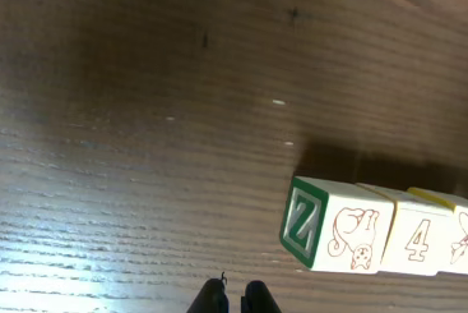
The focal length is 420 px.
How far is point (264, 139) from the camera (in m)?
0.17
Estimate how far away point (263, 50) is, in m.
0.16
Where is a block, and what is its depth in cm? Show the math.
Location: (338, 216)
Opposite edges: (283, 217), (386, 238)
Size in pixels = sqrt((386 - 283)^2 + (238 - 217)^2) = 105 px
Actual size ≈ 4.1 cm
Distance from the camera = focal length * actual size / size in pixels = 420 * 4.1 / 105 = 16.4 cm
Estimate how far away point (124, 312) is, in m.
0.16
